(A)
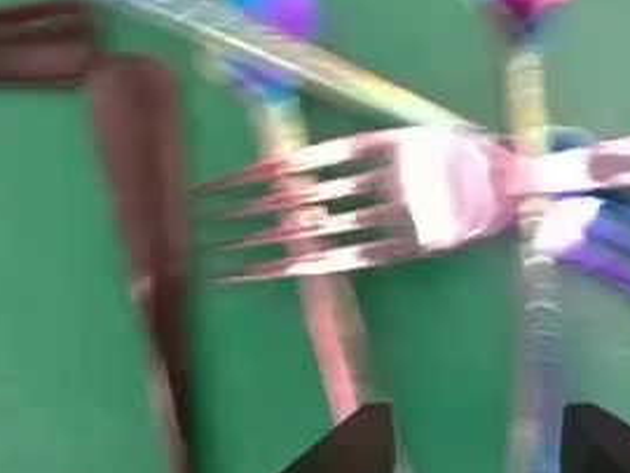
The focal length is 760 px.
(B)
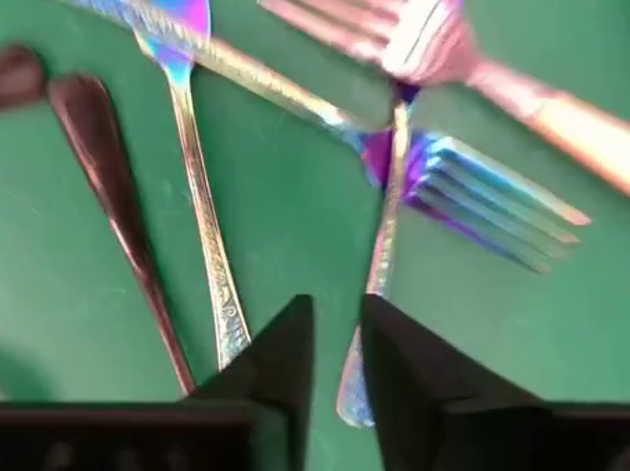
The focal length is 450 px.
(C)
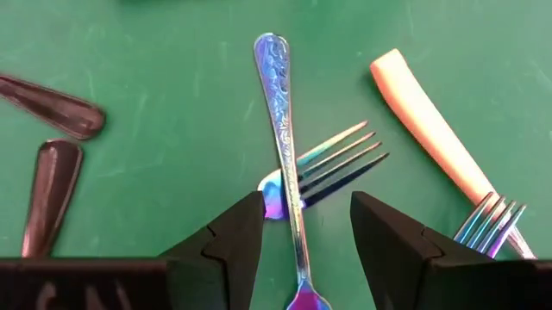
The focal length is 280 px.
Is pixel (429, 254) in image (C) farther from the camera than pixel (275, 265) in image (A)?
nope
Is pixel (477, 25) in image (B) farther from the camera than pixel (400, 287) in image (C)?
yep
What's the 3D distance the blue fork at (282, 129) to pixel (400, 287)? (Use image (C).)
9.8 cm
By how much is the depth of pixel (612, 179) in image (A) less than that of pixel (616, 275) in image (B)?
2.6 cm
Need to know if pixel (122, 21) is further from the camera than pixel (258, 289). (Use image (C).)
yep
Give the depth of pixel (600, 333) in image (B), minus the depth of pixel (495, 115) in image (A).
2.4 cm
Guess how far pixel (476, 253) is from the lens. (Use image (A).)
15.7 cm
